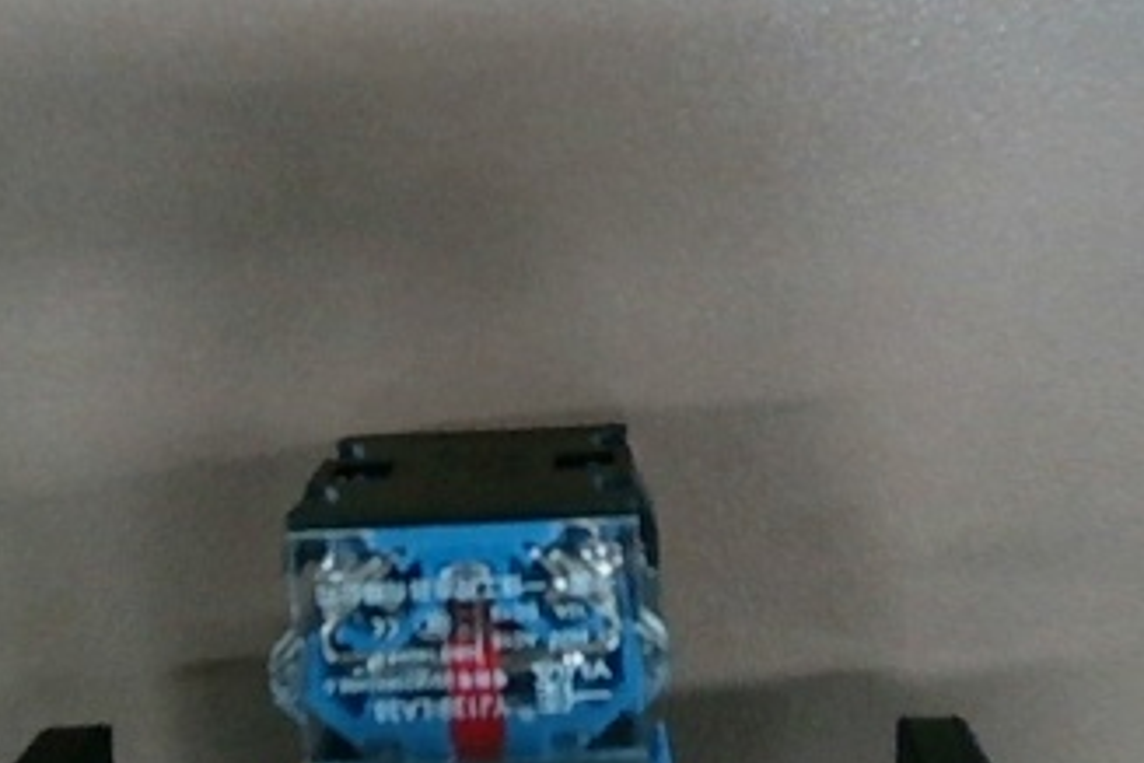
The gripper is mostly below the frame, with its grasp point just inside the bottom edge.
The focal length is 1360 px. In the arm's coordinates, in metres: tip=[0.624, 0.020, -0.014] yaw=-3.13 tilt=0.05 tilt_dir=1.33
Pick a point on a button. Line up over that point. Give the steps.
Button: at (474, 687)
Going straight down, the gripper lands at: (507, 746)
Gap right in the image ≈ -0.001 m
Gap up in the image ≈ 0.026 m
Image right, in the arm's axes = (cos(yaw), sin(yaw)) = (cos(-3.13), sin(-3.13)) = (-1.000, -0.012)
Image up, in the arm's axes = (-sin(yaw), cos(yaw)) = (0.012, -1.000)
Move = gap right * image right + gap up * image up = -0.001 * (-1.000, -0.012) + 0.026 * (0.012, -1.000) = (0.001, -0.026) m
Goal = tip + move = (0.624, 0.020) + (0.001, -0.026) = (0.625, -0.006) m
Length of the move = sqrt(0.001^2 + (-0.026)^2) = 0.026 m
Lined up before moving (within 0.02 m)? 0.026 >= 0.02, so no
